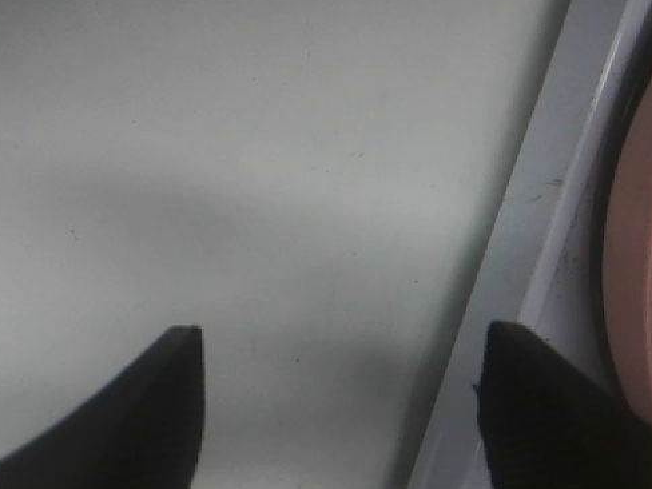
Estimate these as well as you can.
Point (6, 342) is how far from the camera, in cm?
21.2 cm
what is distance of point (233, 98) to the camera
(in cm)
21.1 cm
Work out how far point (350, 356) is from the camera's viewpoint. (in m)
0.250 m
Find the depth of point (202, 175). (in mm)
215 mm
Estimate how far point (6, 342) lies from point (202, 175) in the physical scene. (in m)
0.078 m
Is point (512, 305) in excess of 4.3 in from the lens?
yep
